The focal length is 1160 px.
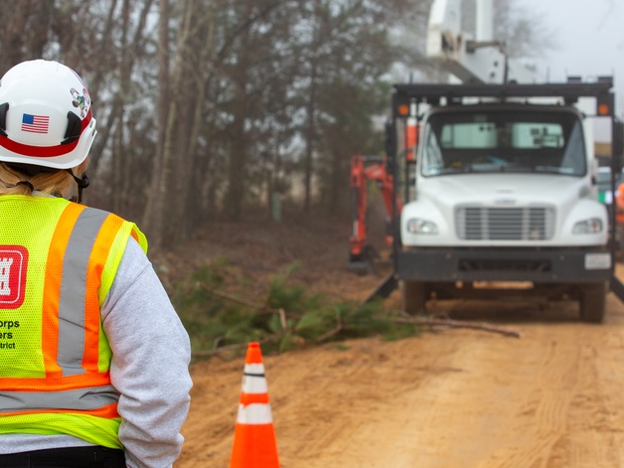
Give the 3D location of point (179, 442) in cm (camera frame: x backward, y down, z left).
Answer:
(-281, 50, 32)

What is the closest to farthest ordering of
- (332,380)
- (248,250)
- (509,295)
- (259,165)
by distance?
(332,380)
(509,295)
(248,250)
(259,165)

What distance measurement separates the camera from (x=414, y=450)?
26.0 feet

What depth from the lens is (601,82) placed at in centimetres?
1478

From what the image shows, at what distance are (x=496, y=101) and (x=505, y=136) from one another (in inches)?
19.9

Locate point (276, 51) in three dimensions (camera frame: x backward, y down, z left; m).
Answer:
(-29.65, -4.70, 0.91)

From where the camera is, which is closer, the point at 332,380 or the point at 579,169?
the point at 332,380

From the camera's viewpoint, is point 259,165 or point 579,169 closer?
point 579,169

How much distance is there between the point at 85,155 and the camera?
9.60 feet

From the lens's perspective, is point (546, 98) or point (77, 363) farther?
point (546, 98)

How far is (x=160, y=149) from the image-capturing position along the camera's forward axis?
21.5 metres

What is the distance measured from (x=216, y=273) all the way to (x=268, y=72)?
16.8 meters

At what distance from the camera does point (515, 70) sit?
1710cm

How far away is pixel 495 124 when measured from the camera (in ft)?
49.9

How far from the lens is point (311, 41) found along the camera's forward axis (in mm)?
30069

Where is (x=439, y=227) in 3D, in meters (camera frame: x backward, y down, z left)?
(-14.38, -0.09, -1.58)

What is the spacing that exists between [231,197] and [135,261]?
28589 mm

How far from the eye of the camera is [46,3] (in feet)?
44.3

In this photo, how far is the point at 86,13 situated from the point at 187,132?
12.3m

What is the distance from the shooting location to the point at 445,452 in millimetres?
7866

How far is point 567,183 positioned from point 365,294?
16.8ft

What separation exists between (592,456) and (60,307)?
5.75 meters

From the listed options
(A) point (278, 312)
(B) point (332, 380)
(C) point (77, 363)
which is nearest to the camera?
(C) point (77, 363)
